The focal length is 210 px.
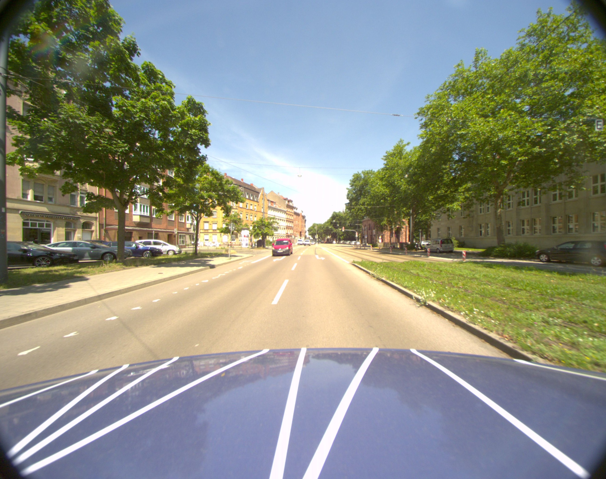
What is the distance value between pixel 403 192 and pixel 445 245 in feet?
26.9

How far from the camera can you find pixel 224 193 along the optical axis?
16590 millimetres

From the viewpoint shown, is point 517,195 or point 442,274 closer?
point 442,274

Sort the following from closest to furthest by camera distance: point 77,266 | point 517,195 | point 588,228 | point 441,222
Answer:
point 77,266
point 588,228
point 517,195
point 441,222

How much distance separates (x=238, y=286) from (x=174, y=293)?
2060 mm

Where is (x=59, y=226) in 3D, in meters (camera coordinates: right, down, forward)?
(-25.27, -1.53, 21.95)

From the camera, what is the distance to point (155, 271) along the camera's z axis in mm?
10804

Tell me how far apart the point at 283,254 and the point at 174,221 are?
99.2 feet

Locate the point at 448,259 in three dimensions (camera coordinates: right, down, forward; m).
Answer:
(9.93, 1.19, 14.64)

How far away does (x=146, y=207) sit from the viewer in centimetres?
3327

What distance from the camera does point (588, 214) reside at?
66.6ft

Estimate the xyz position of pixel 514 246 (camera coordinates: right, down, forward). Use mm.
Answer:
(16956, 402, 17129)

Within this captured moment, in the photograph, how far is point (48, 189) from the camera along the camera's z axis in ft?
69.3

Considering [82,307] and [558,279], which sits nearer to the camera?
[82,307]

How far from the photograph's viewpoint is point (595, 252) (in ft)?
39.2

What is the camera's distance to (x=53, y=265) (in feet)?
35.3

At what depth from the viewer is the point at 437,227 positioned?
44125 millimetres

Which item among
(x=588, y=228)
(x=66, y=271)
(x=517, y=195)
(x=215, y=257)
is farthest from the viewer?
(x=517, y=195)

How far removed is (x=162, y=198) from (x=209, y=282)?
8488 mm

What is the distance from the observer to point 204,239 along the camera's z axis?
6121 centimetres

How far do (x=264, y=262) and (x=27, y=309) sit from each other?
12111 millimetres

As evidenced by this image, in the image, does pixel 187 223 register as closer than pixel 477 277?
No

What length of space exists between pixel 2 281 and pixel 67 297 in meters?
2.76
